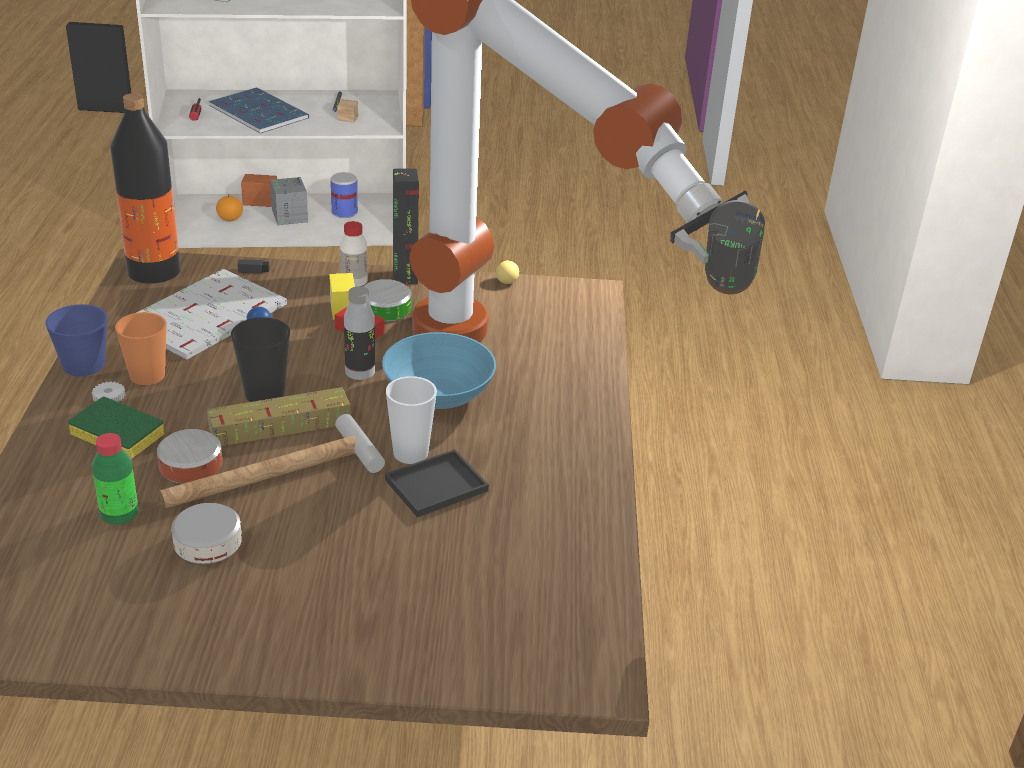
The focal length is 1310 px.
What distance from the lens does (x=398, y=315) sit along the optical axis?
2.121 m

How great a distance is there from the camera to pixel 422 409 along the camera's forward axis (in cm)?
176.6

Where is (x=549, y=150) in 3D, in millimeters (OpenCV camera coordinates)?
(119, -740, 4151)

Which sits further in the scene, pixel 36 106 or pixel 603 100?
pixel 36 106

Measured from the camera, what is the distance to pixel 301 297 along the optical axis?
217.4 cm

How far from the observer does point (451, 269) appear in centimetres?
198.3

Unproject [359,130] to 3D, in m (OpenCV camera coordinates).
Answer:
(-0.399, -0.663, 3.425)

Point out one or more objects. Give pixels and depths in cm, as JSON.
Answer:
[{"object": "can", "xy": [189, 455], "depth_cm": 176.0}, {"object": "bowl", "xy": [443, 365], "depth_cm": 200.6}]

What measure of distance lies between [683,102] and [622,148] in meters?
2.799

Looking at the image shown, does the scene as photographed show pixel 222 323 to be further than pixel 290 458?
Yes

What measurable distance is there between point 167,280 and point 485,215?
66.05 inches

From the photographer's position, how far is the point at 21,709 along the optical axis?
2.213 m

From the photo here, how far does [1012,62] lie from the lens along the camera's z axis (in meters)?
2.710

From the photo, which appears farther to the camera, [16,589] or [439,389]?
[439,389]

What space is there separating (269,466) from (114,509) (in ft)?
0.686

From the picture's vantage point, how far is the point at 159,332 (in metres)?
1.904

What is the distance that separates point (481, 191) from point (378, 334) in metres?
1.877

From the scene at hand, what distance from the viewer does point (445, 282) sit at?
200.1cm
